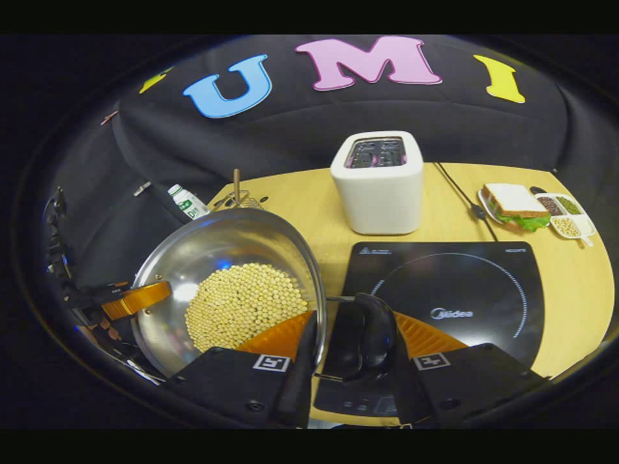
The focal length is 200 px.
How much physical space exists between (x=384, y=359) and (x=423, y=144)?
62.8 cm

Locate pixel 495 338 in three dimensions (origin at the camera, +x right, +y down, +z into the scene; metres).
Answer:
(0.196, 0.132, 0.098)

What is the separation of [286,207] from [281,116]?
0.381m

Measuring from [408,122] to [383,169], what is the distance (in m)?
0.399

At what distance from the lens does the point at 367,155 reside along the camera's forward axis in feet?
0.831

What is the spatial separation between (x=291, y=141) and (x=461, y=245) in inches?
24.28

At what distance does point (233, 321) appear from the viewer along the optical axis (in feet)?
0.621

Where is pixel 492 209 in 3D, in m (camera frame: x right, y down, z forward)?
(0.325, -0.058, 0.229)

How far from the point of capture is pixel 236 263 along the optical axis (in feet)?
0.796

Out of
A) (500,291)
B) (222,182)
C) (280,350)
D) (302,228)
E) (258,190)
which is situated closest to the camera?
(280,350)

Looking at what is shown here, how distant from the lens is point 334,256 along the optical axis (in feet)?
1.012

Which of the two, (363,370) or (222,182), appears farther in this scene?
(222,182)

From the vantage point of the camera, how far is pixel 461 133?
1.194ft

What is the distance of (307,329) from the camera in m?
0.106

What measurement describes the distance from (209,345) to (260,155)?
0.709 metres

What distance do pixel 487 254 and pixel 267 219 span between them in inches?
11.06

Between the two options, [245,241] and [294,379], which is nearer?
[294,379]

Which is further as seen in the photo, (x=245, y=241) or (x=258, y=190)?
(x=258, y=190)

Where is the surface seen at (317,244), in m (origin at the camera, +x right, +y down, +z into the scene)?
(0.014, 0.025, 0.341)

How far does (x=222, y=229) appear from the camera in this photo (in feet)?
0.739

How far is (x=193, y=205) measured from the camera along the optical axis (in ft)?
1.506

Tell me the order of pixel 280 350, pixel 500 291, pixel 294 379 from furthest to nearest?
1. pixel 500 291
2. pixel 280 350
3. pixel 294 379

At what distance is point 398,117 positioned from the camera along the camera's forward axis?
1.377ft
